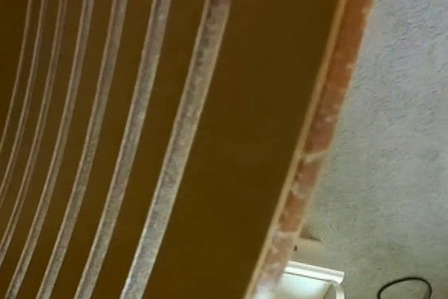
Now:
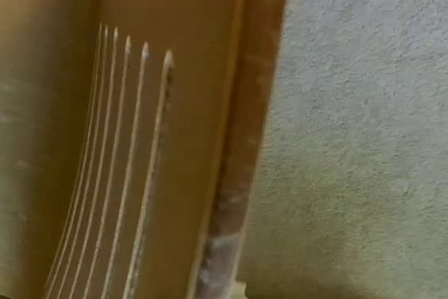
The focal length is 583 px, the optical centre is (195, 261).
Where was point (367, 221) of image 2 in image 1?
hidden
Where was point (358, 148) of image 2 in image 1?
hidden
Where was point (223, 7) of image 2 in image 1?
out of view
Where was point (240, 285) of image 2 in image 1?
hidden
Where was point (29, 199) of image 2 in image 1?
out of view
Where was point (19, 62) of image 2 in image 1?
out of view
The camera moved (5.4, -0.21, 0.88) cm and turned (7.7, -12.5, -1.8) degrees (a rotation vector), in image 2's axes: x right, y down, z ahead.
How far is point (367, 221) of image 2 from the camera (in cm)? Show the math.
Match in image 1: hidden, so can't triangulate
Depth: about 96.8 cm
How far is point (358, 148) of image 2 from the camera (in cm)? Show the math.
Match in image 1: hidden, so can't triangulate
Depth: about 91.4 cm
